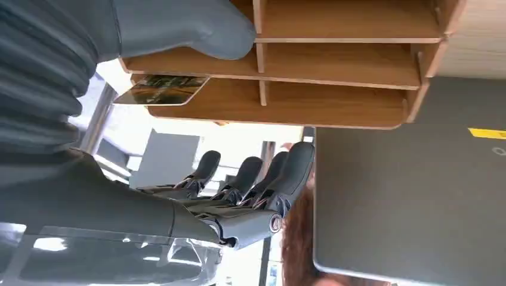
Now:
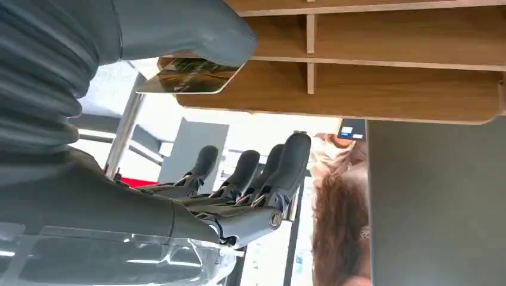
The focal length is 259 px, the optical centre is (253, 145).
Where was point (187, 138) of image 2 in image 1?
[157, 151]
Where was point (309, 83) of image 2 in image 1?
[262, 97]
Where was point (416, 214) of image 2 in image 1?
[350, 203]
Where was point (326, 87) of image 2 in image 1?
[274, 101]
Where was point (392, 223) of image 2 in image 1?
[331, 211]
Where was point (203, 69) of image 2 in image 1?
[173, 84]
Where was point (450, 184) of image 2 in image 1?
[377, 178]
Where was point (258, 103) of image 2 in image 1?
[220, 114]
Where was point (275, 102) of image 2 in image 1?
[234, 113]
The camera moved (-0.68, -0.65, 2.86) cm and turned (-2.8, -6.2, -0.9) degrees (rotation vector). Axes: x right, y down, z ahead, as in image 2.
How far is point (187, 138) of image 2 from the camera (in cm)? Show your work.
Match in image 1: (157, 151)
Lens distortion: small
Corrected for the turn = (157, 151) rotated by (2.8, 6.2, 0.9) degrees = (188, 137)
Parallax in x = 188 − 187 = 1 px, too small to triangulate
Depth ≈ 105.5 cm
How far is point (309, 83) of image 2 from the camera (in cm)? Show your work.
Match in image 1: (262, 97)
Lens distortion: small
Corrected for the turn = (262, 97) rotated by (2.8, 6.2, 0.9) degrees = (291, 84)
Parallax in x = 291 − 309 = -18 px
Pixels from centre = 291 − 253 = 38 px
Depth = (focal length × move right − pixels from centre × move ahead) / parallax = (259 × (-0.68) − 38 × 2.86) / (-18) = (-176.12 − 108.68) / (-18) = -284.8 / (-18) = 15.8 cm
